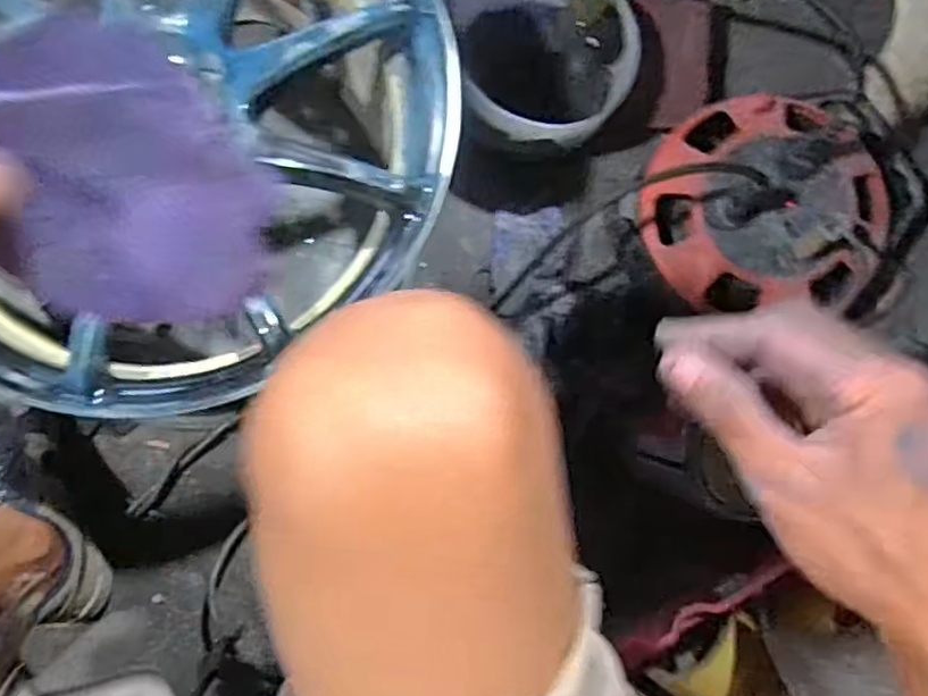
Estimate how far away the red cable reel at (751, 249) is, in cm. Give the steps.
Edge pixels: (636, 204), (892, 204)
True size ~ 21.7 cm
Size in the image = 892 - 636 = 256 px
Focal length ~ 720 px
Distance = focal length * true size / size in the image = 720 * 21.7 / 256 = 61.0 cm
